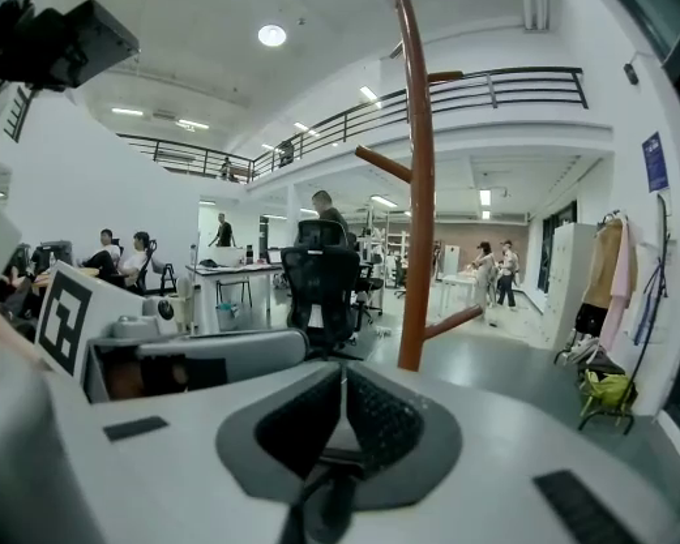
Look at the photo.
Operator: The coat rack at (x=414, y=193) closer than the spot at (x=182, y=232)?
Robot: Yes.
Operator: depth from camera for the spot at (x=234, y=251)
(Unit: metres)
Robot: 2.036m.
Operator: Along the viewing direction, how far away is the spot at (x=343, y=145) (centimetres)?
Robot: 311.3cm.
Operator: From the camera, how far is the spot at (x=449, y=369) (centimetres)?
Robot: 175.8cm.
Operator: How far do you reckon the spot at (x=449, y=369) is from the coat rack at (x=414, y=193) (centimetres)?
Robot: 213.4cm.
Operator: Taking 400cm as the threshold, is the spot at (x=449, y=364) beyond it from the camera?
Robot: No.
